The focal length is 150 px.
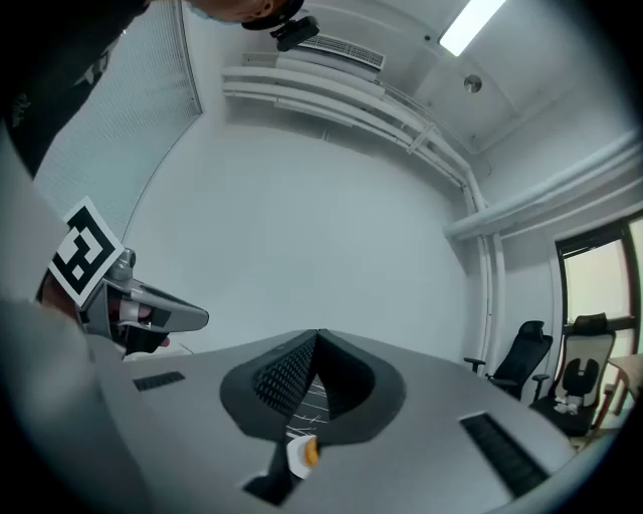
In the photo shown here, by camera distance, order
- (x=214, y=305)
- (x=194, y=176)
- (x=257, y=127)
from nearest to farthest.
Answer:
(x=214, y=305) → (x=194, y=176) → (x=257, y=127)

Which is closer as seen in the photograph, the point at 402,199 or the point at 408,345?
the point at 408,345

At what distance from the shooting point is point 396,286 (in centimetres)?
118.3

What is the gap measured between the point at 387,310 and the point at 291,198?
1173 mm

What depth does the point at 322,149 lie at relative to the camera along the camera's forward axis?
4.421ft

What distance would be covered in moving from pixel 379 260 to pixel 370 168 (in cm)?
98.9

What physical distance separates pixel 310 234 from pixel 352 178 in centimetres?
72.1

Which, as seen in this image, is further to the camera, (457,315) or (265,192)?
(457,315)

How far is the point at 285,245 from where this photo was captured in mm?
1044

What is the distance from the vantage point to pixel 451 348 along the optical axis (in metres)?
1.209

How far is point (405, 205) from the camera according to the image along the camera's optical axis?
142.0 cm

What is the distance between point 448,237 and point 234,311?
2255 millimetres

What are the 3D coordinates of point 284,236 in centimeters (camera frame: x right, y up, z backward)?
(-25.7, 13.8, -105.7)

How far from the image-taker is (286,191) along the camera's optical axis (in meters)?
1.149

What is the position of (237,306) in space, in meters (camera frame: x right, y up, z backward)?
(-0.531, -0.325, -0.871)

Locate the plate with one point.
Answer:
(294,458)

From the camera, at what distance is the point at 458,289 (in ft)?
4.539

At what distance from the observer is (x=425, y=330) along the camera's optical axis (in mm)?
1171
